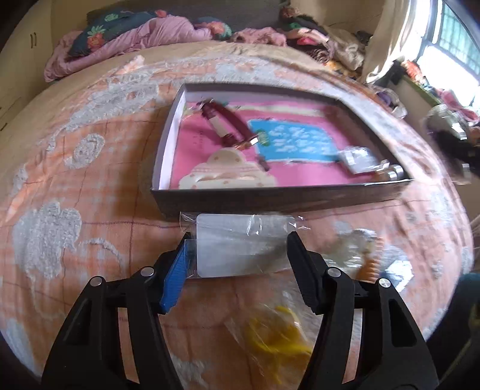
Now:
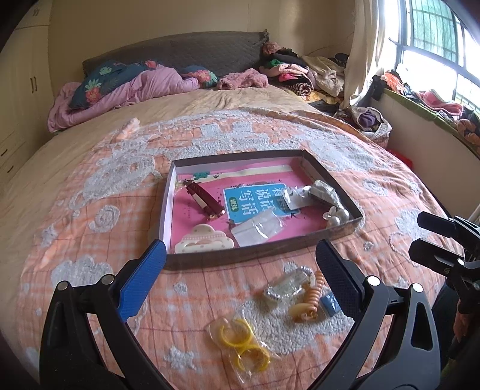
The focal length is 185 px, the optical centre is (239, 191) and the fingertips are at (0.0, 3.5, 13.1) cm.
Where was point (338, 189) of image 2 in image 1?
[382, 146]
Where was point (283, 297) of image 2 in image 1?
[343, 270]
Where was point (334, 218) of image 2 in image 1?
[387, 173]
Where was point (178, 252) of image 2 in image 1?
[184, 188]
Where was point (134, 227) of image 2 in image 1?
[121, 159]
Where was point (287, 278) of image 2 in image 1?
[345, 244]
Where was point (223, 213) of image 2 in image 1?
[251, 145]
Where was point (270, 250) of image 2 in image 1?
[319, 201]
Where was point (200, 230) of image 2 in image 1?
[224, 159]
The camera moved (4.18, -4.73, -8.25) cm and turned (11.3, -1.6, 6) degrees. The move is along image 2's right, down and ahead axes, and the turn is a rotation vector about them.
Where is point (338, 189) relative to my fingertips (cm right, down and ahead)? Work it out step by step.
In image 1: (382, 146)
Lens distortion: too large to triangulate
Depth: about 30.7 cm
Right of the camera: about 18.3 cm
Down from the camera: about -0.4 cm
Offset = (right, down, depth) - fingertips = (18.3, -0.4, 30.7) - (0.0, 3.5, 13.1) = (18.3, -3.9, 17.6) cm
Would the fingertips close on that exact spot? no
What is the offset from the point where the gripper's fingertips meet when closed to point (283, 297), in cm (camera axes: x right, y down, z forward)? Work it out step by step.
In image 1: (343, 270)
Lens distortion: too large to triangulate
Depth: about 18.7 cm
Right of the camera: about 5.2 cm
Down from the camera: about 12.4 cm
Offset = (right, down, depth) - fingertips = (5.2, 12.4, 18.7) - (0.0, 3.5, 13.1) = (5.2, 8.9, 5.6) cm
Would the fingertips close on that exact spot? no
